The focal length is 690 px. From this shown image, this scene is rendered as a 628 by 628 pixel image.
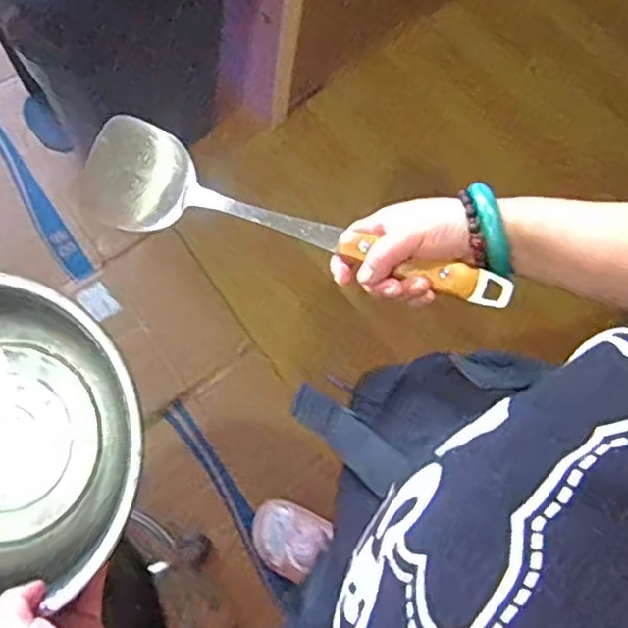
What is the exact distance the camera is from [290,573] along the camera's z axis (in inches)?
48.32

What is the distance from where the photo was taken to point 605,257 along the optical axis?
44.4 cm

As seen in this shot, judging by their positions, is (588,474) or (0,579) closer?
(588,474)

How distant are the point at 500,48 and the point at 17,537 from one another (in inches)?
57.45

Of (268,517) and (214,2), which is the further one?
(268,517)

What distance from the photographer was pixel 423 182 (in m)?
1.574

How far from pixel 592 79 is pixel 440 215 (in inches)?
51.32

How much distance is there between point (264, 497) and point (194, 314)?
366 mm

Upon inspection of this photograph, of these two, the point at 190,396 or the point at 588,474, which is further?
the point at 190,396

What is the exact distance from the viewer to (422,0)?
1.556m

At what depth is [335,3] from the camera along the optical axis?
1.486 meters

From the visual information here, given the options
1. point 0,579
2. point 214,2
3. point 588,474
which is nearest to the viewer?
point 588,474

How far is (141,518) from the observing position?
1209mm

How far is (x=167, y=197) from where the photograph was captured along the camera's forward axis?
58.3 centimetres

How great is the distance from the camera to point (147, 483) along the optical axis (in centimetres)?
125.7

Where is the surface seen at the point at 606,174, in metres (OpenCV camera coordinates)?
(0.687, -0.337, 1.643)

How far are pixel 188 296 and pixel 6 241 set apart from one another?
0.395 meters

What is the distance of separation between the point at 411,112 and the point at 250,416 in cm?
77.8

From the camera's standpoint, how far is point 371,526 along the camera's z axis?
1.354ft

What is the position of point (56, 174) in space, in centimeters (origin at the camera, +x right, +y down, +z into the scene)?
(-53.2, -29.1, 136.4)

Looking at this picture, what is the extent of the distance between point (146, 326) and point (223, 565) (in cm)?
45.2

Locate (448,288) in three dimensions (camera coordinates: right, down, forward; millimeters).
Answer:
(93, -20, 486)

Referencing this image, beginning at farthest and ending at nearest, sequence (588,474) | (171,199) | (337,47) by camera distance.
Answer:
(337,47) > (171,199) > (588,474)
